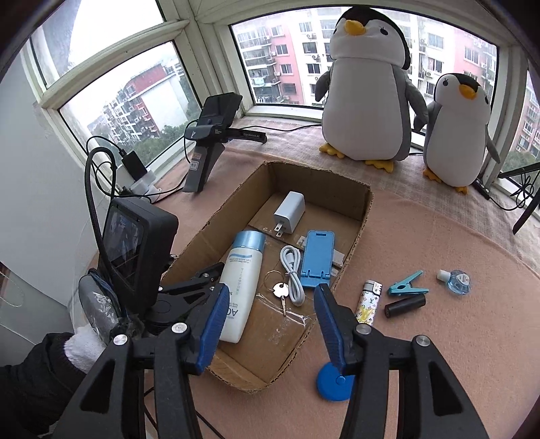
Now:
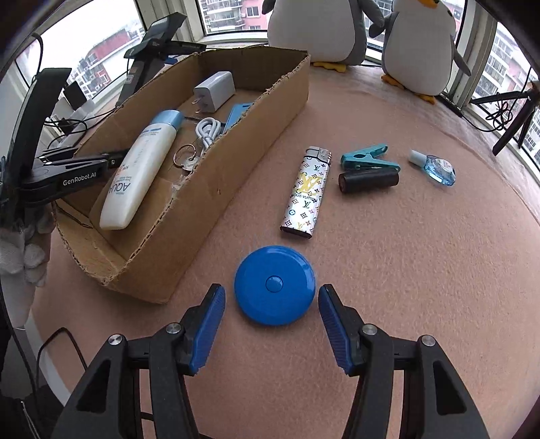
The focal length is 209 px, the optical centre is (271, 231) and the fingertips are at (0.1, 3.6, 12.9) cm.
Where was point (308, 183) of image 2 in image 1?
[365, 314]
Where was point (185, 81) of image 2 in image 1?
[258, 193]
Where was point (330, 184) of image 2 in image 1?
[379, 309]
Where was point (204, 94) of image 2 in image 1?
[284, 221]
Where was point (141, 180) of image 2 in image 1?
[245, 306]
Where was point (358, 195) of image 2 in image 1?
[397, 317]
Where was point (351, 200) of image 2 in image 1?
[391, 321]
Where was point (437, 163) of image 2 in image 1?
[457, 280]
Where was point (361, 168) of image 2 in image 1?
[401, 297]
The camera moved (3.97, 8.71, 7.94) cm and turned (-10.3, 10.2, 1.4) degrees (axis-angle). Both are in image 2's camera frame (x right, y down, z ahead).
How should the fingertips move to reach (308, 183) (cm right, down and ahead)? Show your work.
In image 1: (365, 314)
Lens distortion: too large to triangulate
Estimated depth ≈ 15.4 cm
Right of the camera ≈ 2.8 cm
Down from the camera ≈ -3.7 cm
From the fingertips = (right, down, depth) - fingertips = (2.8, -3.7, 15.4) - (0.1, 3.6, 12.9) = (2.7, -7.3, 2.5) cm
Would closing now pinch that exact spot? no
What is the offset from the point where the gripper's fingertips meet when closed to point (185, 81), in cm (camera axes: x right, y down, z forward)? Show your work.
In image 1: (258, 193)
Lens distortion: too large to triangulate
Estimated depth ≈ 20.2 cm
Right of the camera ≈ -11.3 cm
Down from the camera ≈ -19.6 cm
From the fingertips = (right, down, depth) - fingertips = (-11.3, -19.6, 20.2) - (0.1, 3.6, 12.9) = (-11.4, -23.2, 7.3) cm
Would closing now pinch that exact spot? no
